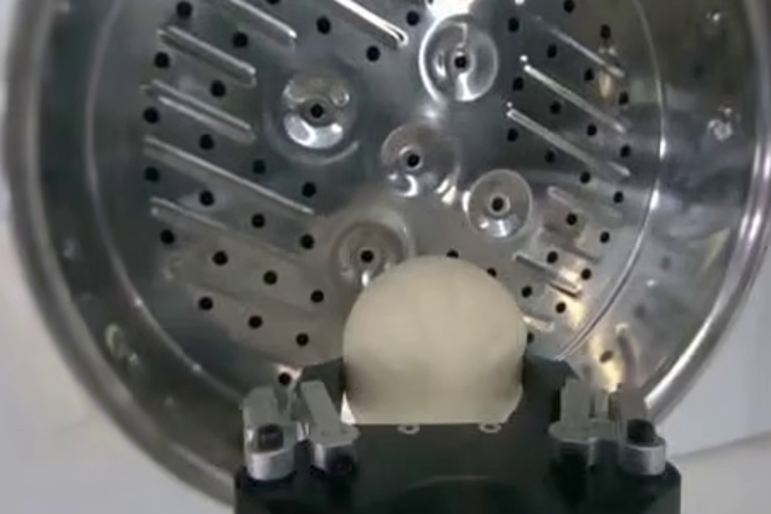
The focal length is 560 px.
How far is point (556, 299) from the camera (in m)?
0.313
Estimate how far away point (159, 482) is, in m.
0.425
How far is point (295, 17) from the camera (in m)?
0.245
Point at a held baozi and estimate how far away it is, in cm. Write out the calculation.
Position in the image: (432, 340)
Edges: (343, 339), (526, 342)
Span in pixels = sqrt((526 - 343)^2 + (342 - 339)^2) = 183 px
Real span ≈ 7.2 cm
Depth = focal length * real span / span in pixels = 560 * 7.2 / 183 = 22.0 cm
